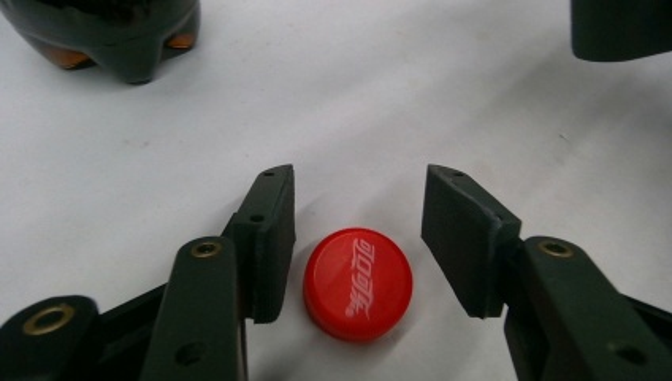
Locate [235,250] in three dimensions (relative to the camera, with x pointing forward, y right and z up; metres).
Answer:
(0.071, -0.021, -0.012)

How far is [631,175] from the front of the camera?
161 mm

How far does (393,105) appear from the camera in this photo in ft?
0.52

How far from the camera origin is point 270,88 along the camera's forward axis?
0.15 meters

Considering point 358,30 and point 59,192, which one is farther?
point 358,30

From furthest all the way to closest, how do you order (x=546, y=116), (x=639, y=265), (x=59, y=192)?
(x=546, y=116)
(x=639, y=265)
(x=59, y=192)

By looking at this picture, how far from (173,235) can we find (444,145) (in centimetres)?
11.5

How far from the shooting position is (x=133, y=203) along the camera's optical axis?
120 mm

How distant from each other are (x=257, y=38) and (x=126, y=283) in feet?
0.40

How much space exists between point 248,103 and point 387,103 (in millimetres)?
63

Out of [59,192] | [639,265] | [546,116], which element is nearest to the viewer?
[59,192]

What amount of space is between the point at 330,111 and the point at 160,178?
0.242 ft

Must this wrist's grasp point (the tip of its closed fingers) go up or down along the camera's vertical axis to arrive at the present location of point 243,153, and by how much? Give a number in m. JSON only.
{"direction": "up", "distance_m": 0.022}

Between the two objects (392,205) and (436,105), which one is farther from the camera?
(436,105)

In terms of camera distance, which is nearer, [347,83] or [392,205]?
[392,205]

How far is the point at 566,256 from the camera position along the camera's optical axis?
0.07m

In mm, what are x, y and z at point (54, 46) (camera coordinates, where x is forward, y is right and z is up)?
(126, -104, 53)

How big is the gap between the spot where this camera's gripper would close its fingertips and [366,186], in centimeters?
2.5

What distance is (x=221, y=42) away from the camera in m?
0.16

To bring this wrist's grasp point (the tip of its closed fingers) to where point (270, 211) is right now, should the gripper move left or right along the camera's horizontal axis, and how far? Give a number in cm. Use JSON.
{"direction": "left", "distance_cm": 2.5}

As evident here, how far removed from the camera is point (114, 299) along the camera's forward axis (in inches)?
4.13

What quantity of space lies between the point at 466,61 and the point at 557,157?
2.63 inches

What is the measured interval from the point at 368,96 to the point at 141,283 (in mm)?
118

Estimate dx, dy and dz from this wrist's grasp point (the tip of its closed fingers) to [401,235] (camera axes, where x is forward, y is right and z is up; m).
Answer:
(0.016, 0.015, -0.009)

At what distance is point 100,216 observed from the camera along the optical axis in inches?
4.58

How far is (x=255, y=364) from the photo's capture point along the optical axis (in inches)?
4.04

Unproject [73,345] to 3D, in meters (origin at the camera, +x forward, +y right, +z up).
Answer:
(0.051, -0.039, -0.023)
